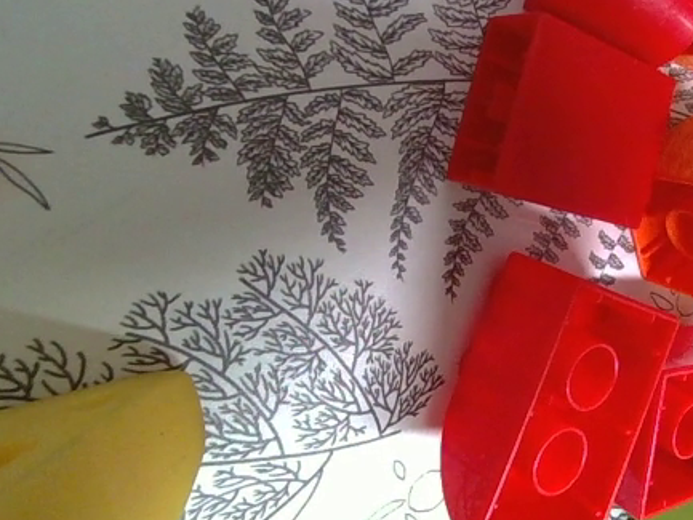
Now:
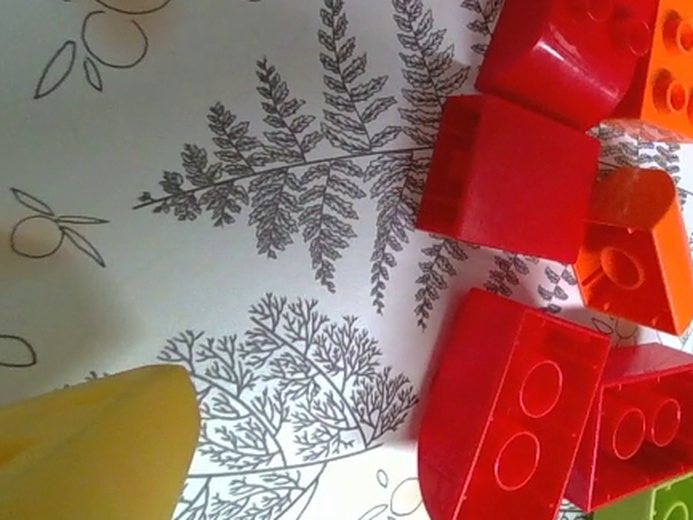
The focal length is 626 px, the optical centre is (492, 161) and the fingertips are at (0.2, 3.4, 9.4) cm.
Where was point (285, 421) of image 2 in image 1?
[283, 403]
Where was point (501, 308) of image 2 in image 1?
[549, 278]
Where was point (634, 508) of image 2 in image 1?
[692, 514]
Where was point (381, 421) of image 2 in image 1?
[399, 405]
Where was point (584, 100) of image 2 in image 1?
[658, 28]
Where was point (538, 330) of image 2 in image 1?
[593, 307]
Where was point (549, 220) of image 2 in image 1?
[611, 174]
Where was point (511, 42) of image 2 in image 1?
out of view
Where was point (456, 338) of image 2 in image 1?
[492, 312]
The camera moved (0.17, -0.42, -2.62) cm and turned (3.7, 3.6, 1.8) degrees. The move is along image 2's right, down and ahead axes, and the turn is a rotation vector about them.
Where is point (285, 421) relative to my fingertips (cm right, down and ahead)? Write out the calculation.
Same point in image 1: (283, 403)
Lens distortion: small
With the camera's turn undone = (283, 403) rotated by (-3.7, -3.6, -1.8) degrees = (240, 465)
Disparity in x = 240 - 285 = -45 px
Pixels from centre = 240 - 492 = -252 px
Depth = (focal length · move right - pixels from centre · move ahead) / disparity = (626 · 0.17 - (-252) · (-2.62)) / (-45) = (106.42 - 660.24) / (-45) = -553.82 / (-45) = 12.3 cm
Right of the camera = (x - centre x) · depth / focal length = (285 - 492) · 12.3 / 626 = -4.1 cm
Down from the camera = (y - centre y) · depth / focal length = (421 - 161) · 12.3 / 626 = 5.1 cm
From the fingertips = (right, down, depth) - fingertips = (-4.1, 5.1, 12.3) - (0.2, 3.4, 9.4) = (-4.3, 1.7, 2.9) cm
If I closed now, would that point be between the fingertips? no
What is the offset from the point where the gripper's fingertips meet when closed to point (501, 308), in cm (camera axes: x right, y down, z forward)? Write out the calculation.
Same point in image 1: (549, 278)
Lens distortion: small
With the camera's turn undone = (549, 278) rotated by (-3.7, -3.6, -1.8) degrees = (514, 319)
Disparity in x = 514 - 501 = 13 px
Pixels from centre = 514 - 492 = 22 px
Depth = (focal length · move right - pixels from centre · move ahead) / disparity = (626 · 0.17 - 22 · (-2.62)) / 13 = (106.42 - (-57.64)) / 13 = 164.06 / 13 = 12.6 cm
Right of the camera = (x - centre x) · depth / focal length = (501 - 492) · 12.6 / 626 = 0.2 cm
Down from the camera = (y - centre y) · depth / focal length = (308 - 161) · 12.6 / 626 = 3.0 cm
From the fingertips = (right, down, depth) - fingertips = (0.2, 3.0, 12.6) - (0.2, 3.4, 9.4) = (0.0, -0.4, 3.2) cm
If I closed now, would that point be between the fingertips? no
